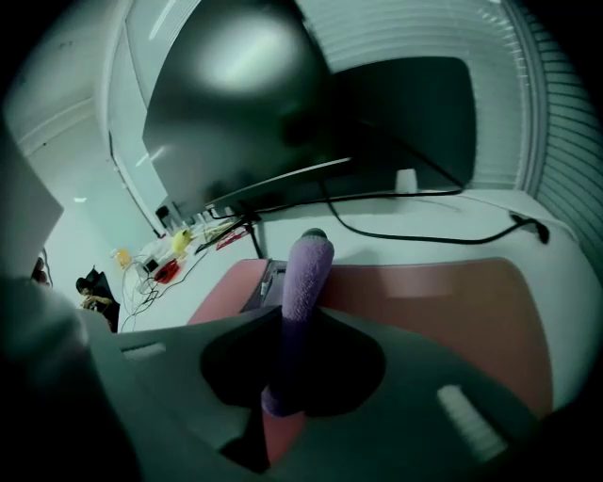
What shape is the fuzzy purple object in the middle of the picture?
Long and rod-like
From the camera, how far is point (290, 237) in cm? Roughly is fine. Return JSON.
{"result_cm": 30}
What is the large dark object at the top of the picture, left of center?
A monitor
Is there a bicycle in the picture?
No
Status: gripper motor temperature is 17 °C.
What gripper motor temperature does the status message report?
The gripper motor temperature is 17 °C.
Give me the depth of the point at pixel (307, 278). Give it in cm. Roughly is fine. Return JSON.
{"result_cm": 9}
